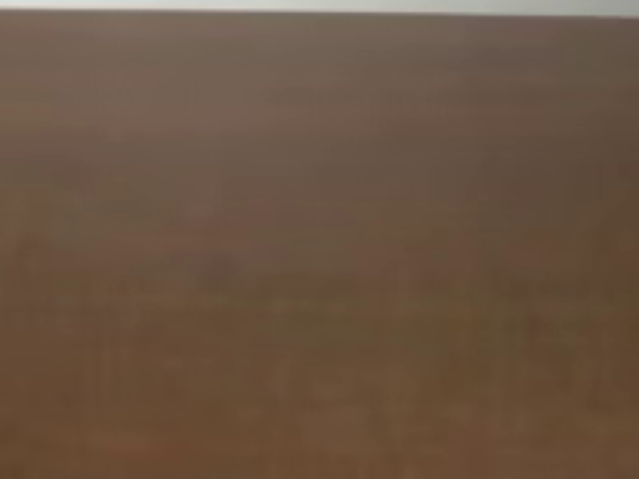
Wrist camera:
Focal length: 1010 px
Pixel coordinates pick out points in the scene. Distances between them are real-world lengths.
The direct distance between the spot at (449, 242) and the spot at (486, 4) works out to 9.7 in.
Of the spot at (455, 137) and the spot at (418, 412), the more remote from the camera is the spot at (455, 137).
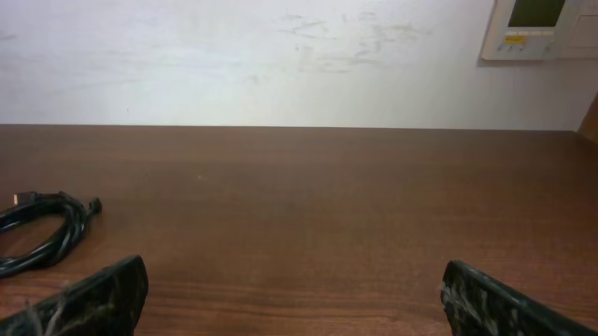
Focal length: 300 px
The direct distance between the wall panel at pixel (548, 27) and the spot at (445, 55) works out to 6.6 in.
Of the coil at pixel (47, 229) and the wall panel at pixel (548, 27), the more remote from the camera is the wall panel.
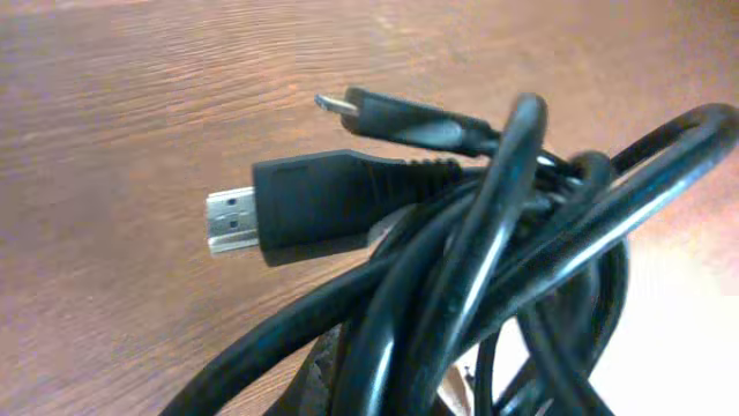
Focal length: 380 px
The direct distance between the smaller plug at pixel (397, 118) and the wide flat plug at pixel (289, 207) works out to 1.5 in.
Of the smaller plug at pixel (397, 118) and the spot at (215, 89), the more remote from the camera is the spot at (215, 89).
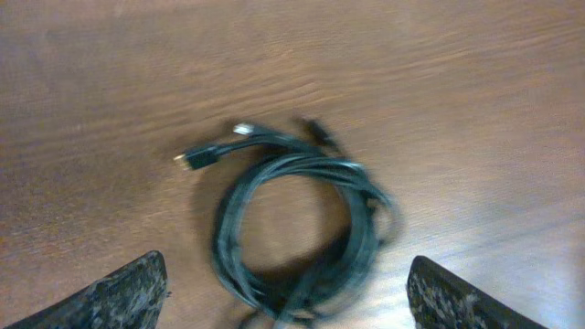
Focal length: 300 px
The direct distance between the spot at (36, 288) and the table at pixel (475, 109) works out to 14.1 in.
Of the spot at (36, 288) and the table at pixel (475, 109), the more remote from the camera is the table at pixel (475, 109).
